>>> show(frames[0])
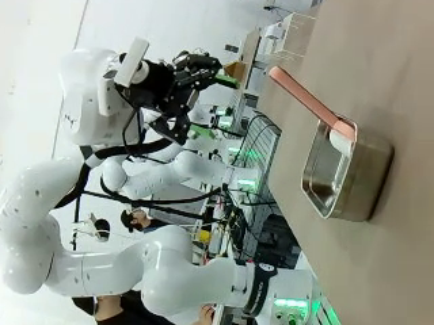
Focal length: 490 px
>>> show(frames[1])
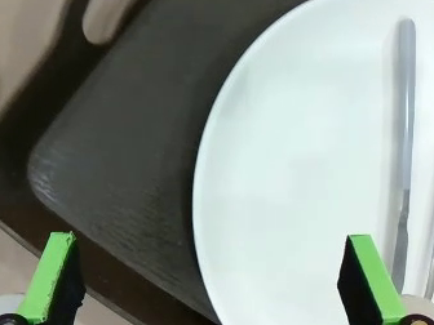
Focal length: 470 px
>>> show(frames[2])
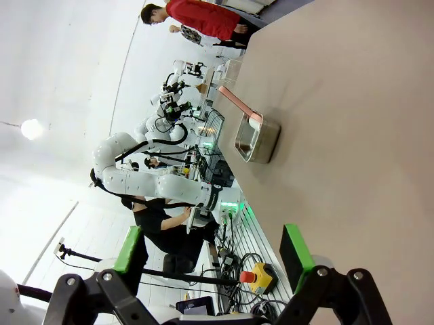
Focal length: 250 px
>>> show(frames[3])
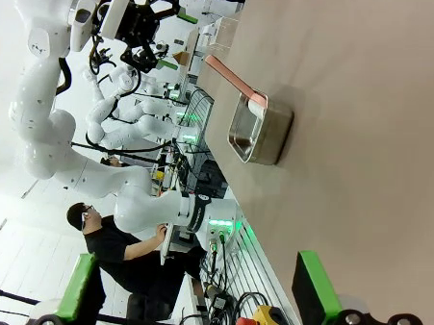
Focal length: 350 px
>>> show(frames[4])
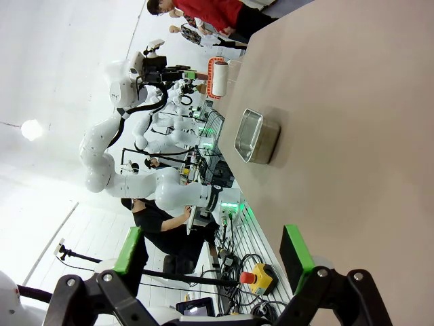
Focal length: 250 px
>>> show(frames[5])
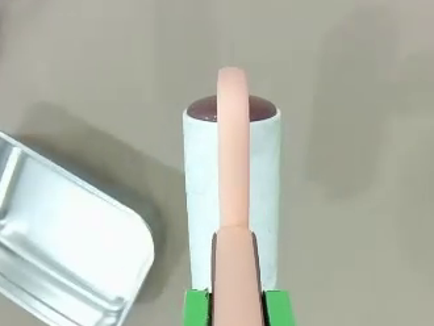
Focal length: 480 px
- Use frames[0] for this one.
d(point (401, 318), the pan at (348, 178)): 0.18m.
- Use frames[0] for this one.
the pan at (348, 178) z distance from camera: 0.56m.
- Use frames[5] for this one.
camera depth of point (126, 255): 0.41m.
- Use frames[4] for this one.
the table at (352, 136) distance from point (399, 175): 0.11m.
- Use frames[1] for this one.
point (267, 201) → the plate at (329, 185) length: 0.04m.
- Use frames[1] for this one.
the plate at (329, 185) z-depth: 0.27m.
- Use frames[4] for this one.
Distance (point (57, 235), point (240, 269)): 3.05m.
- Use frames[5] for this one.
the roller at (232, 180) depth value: 0.18m.
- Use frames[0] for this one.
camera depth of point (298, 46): 1.95m.
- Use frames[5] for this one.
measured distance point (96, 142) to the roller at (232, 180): 0.25m.
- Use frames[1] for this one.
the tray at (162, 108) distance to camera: 0.26m.
